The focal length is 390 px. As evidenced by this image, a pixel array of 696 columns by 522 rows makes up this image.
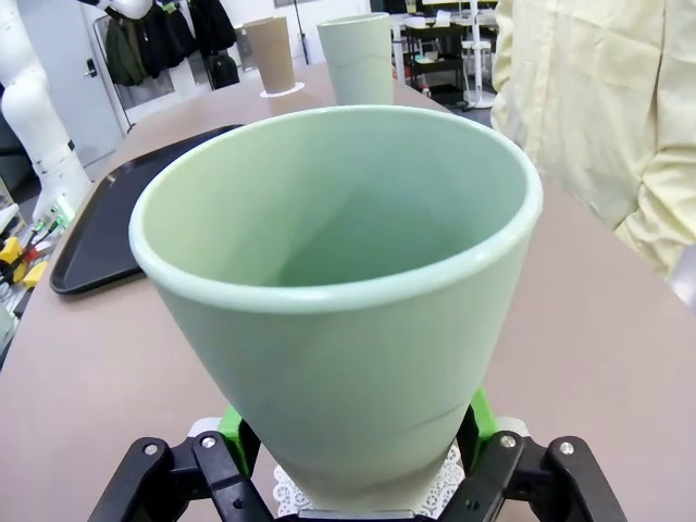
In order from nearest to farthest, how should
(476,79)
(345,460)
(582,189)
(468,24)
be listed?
(345,460) < (582,189) < (468,24) < (476,79)

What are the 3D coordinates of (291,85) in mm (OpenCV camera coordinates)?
(-121, -386, 752)

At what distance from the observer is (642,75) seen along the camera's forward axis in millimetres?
358

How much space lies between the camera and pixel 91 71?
112.66 inches

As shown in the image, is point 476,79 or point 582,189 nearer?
point 582,189

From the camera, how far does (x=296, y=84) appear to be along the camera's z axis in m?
0.780

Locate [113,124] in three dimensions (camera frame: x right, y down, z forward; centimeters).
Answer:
(-238.0, -147.7, 328.4)

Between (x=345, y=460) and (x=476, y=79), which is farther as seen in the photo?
(x=476, y=79)

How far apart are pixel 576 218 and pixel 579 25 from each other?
32.1 cm

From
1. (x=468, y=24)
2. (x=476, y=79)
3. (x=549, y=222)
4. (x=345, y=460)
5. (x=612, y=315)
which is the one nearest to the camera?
(x=345, y=460)

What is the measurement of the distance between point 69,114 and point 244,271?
434.1cm

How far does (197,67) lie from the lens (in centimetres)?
324.3

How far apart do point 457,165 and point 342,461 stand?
3.21 inches

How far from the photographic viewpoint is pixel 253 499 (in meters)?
0.080

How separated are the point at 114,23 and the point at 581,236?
3.942 metres

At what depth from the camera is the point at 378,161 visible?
0.114 m

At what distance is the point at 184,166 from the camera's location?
9.0cm

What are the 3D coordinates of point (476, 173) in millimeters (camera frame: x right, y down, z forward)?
(32, -25, 95)

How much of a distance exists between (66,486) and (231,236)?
231mm

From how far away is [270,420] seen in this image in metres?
0.080

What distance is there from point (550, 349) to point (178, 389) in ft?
0.790

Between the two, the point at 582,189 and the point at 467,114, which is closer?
the point at 582,189

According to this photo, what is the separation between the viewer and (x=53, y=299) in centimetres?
34.4
